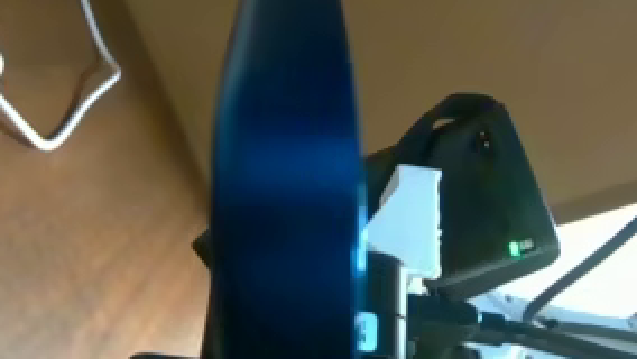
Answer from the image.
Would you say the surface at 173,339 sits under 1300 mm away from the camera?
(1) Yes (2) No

1

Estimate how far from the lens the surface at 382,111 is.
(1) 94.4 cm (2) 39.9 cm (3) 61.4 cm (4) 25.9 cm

1

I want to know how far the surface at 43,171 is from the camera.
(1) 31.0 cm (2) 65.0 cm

2

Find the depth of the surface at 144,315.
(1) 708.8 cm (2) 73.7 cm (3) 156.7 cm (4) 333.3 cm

2

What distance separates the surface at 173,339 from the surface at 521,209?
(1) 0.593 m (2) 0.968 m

1

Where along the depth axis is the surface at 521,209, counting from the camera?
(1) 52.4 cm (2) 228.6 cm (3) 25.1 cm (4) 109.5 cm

3

